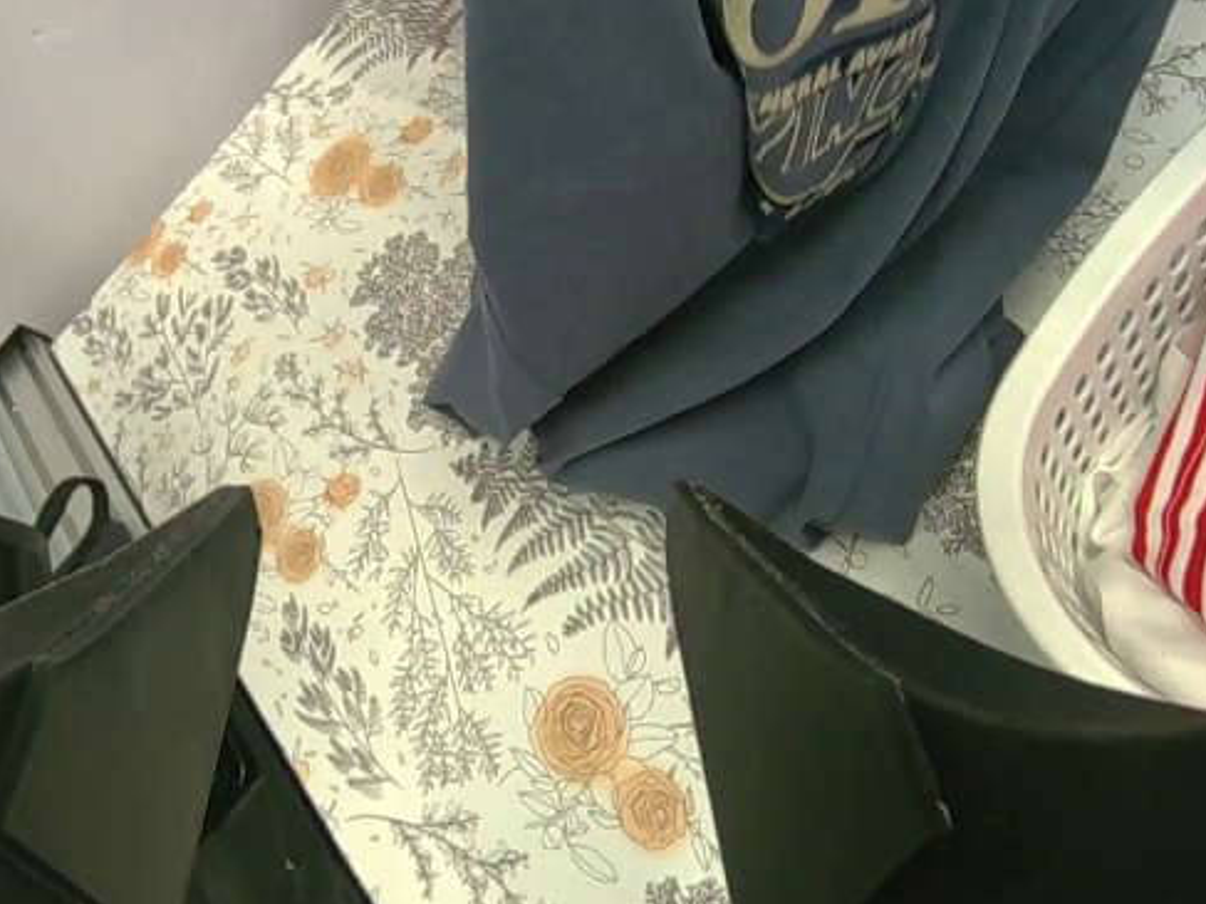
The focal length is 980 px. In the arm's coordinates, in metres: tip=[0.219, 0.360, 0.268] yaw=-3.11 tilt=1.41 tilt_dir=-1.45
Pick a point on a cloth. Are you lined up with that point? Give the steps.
Cloth: at (806, 367)
Spot straight below the gripper: (827, 743)
Gap right in the picture: about 0.025 m (as if seen from straight overhead; perspective puts the point's pixel left of the landing spot)
Gap up in the picture: about 0.118 m
Picture right, in the arm's axes = (cos(yaw), sin(yaw)) = (cos(-3.11), sin(-3.11)) = (-1.000, -0.032)
Picture up, in the arm's axes = (-sin(yaw), cos(yaw)) = (0.032, -1.000)
Move = gap right * picture right + gap up * picture up = 0.025 * (-1.000, -0.032) + 0.118 * (0.032, -1.000) = (-0.021, -0.119) m
New position = tip + move = (0.219, 0.360) + (-0.021, -0.119) = (0.198, 0.241) m
Distance to move = sqrt((-0.021)^2 + (-0.119)^2) = 0.121 m
Lined up (within 0.02 m)? 0.121 >= 0.02, so no
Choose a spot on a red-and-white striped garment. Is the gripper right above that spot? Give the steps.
Red-and-white striped garment: at (1197, 508)
Spot straight below the gripper: (827, 743)
Gap right in the picture: about 0.120 m
Gap up in the picture: about 0.045 m
Picture right, in the arm's axes = (cos(yaw), sin(yaw)) = (cos(-3.11), sin(-3.11)) = (-1.000, -0.032)
Picture up, in the arm's axes = (-sin(yaw), cos(yaw)) = (0.032, -1.000)
Move = gap right * picture right + gap up * picture up = 0.120 * (-1.000, -0.032) + 0.045 * (0.032, -1.000) = (-0.119, -0.049) m
New position = tip + move = (0.219, 0.360) + (-0.119, -0.049) = (0.100, 0.311) m
Distance to move = sqrt((-0.119)^2 + (-0.049)^2) = 0.129 m
Lined up (within 0.02 m)? 0.129 >= 0.02, so no
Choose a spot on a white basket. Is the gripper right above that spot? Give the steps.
White basket: at (1080, 375)
Spot straight below the gripper: (827, 743)
Gap right in the picture: about 0.102 m
Gap up in the picture: about 0.081 m
Picture right, in the arm's axes = (cos(yaw), sin(yaw)) = (cos(-3.11), sin(-3.11)) = (-1.000, -0.032)
Picture up, in the arm's axes = (-sin(yaw), cos(yaw)) = (0.032, -1.000)
Move = gap right * picture right + gap up * picture up = 0.102 * (-1.000, -0.032) + 0.081 * (0.032, -1.000) = (-0.099, -0.084) m
New position = tip + move = (0.219, 0.360) + (-0.099, -0.084) = (0.120, 0.276) m
Distance to move = sqrt((-0.099)^2 + (-0.084)^2) = 0.130 m
Lined up (within 0.02 m)? 0.130 >= 0.02, so no
